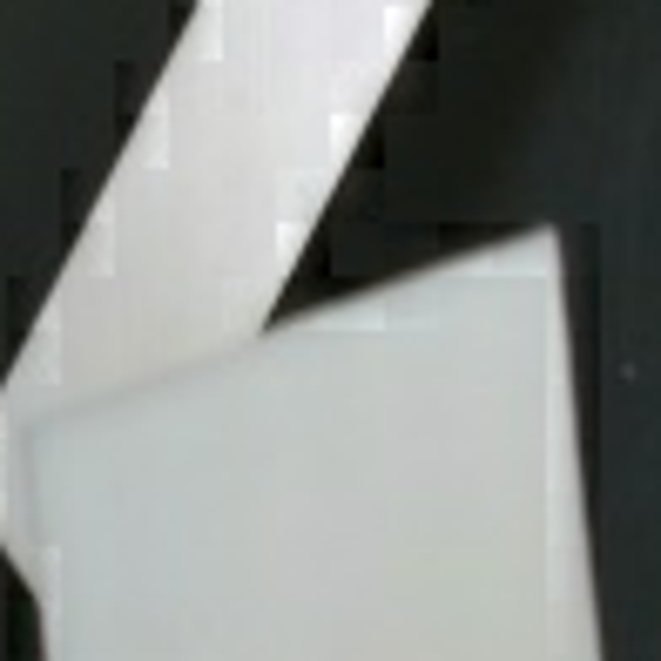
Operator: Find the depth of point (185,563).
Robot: Depth: 0.093 meters.
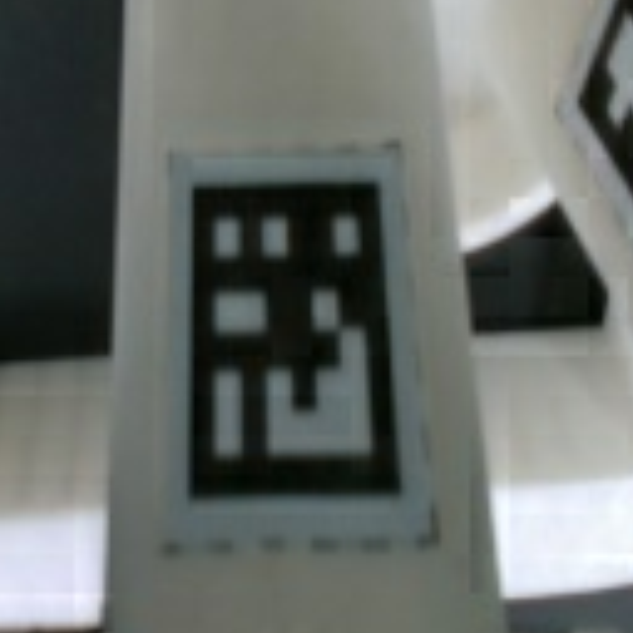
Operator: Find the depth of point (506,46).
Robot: Depth: 0.140 meters.
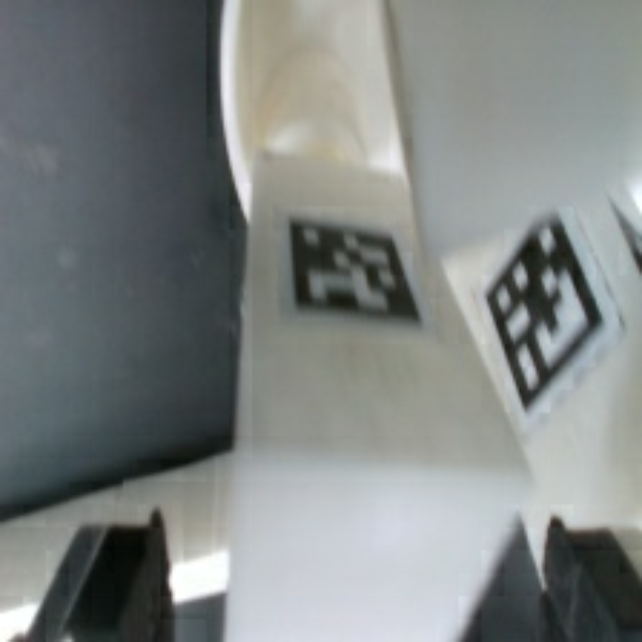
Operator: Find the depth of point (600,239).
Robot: Depth: 0.093 meters.
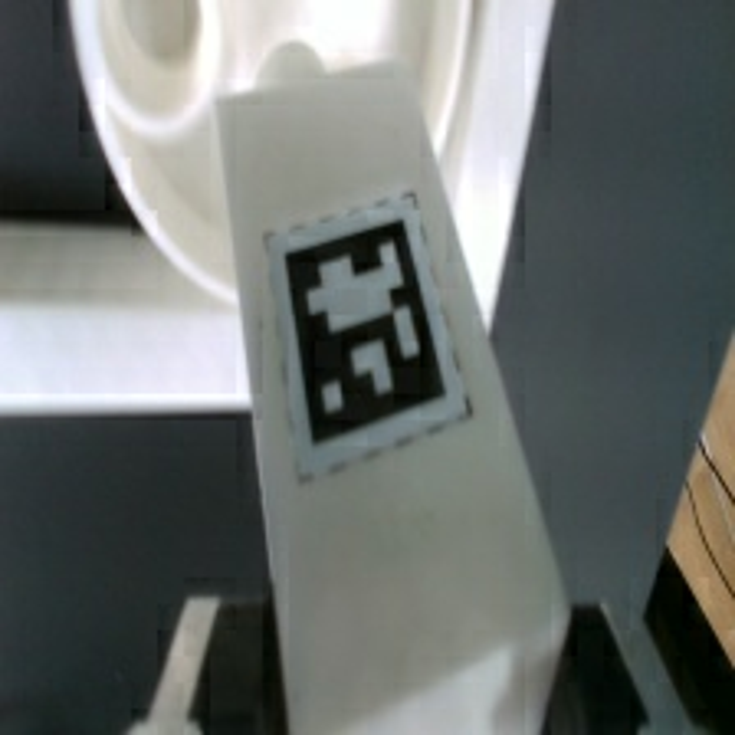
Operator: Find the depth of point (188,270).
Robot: Depth: 0.158 meters.
